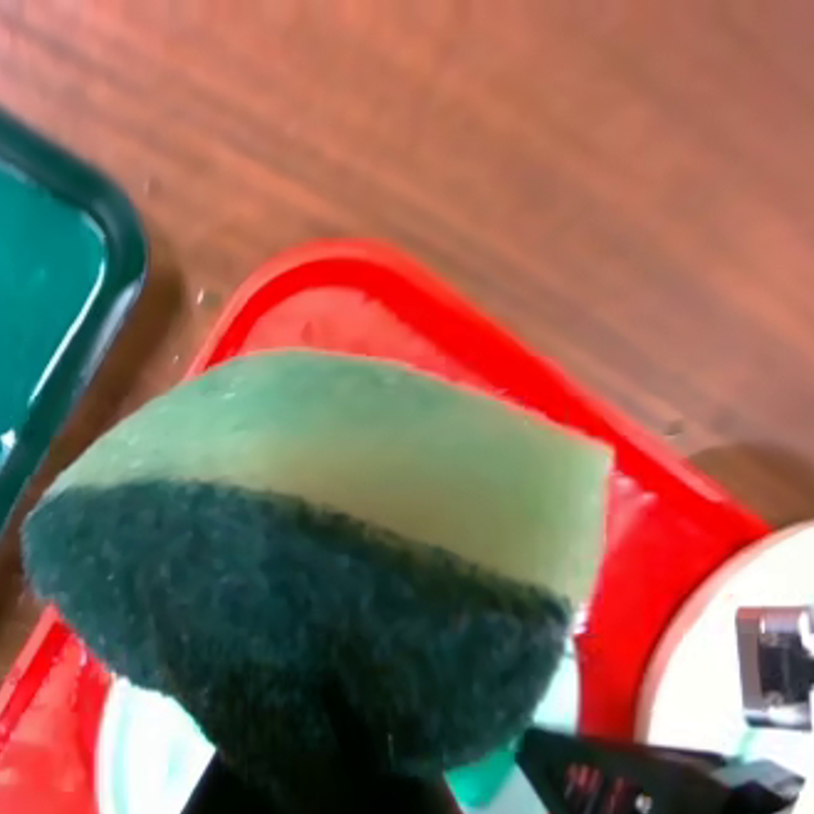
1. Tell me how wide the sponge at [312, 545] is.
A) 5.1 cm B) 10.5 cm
A
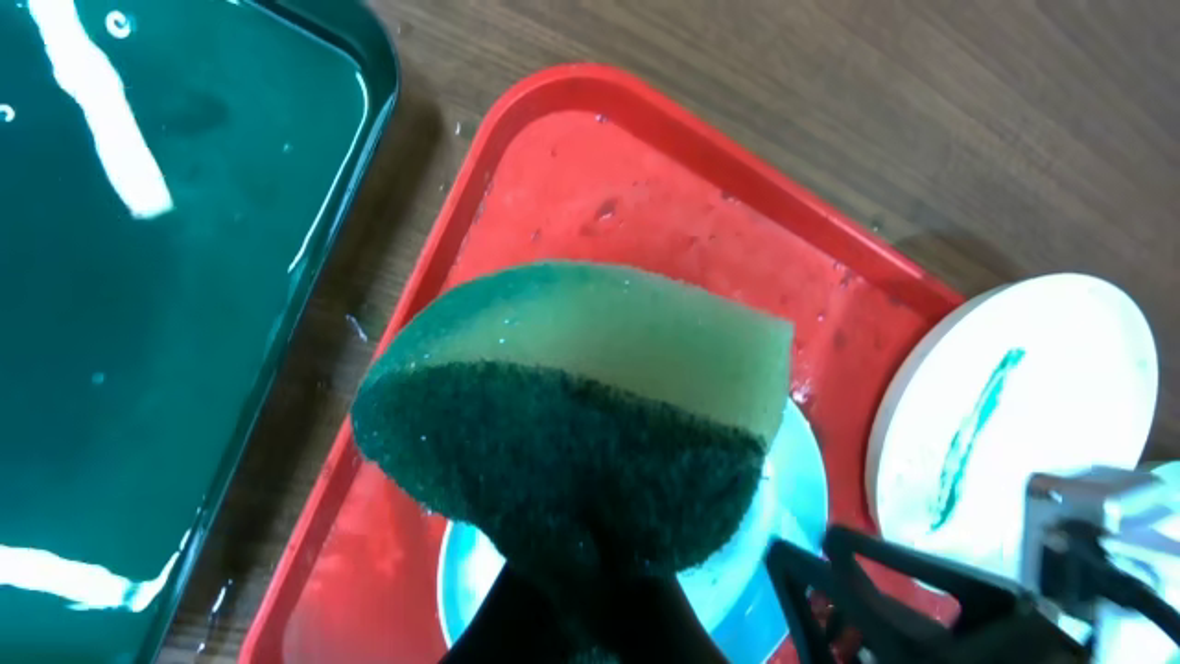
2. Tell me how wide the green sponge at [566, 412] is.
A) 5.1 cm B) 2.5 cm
A
